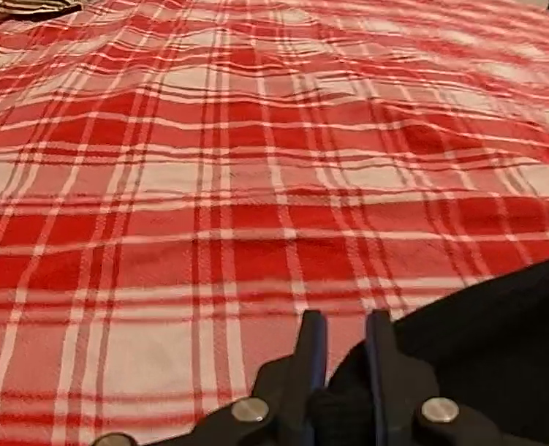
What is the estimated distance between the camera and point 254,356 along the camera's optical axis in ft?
0.705

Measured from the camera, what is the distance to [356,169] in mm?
350

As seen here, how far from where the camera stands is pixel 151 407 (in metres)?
0.188

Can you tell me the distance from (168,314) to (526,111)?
0.497 m

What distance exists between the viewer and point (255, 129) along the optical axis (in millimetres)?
390

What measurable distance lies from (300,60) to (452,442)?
0.529 m

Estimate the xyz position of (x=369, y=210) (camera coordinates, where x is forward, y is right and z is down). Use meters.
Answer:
(0.311, 0.067, -0.009)

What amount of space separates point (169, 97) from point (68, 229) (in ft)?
0.659

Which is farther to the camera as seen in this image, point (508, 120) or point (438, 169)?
point (508, 120)

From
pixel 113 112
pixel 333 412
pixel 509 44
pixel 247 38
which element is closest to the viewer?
pixel 333 412

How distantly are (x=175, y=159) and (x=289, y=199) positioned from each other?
0.100m

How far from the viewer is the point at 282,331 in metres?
0.228

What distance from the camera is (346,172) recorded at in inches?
13.65

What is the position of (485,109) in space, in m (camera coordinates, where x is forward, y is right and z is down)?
(0.471, 0.244, -0.134)

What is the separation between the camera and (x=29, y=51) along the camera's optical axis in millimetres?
540

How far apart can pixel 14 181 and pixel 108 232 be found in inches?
4.37

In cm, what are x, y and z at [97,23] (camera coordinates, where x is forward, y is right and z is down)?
(63.8, -29.8, -31.6)

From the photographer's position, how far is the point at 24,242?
0.262 metres

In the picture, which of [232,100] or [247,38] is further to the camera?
[247,38]

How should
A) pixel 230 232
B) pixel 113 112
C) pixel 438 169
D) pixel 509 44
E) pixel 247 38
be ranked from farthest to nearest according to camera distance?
pixel 509 44, pixel 247 38, pixel 113 112, pixel 438 169, pixel 230 232

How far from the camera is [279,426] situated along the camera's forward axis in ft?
0.252

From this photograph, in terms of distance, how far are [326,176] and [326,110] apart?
0.118 metres
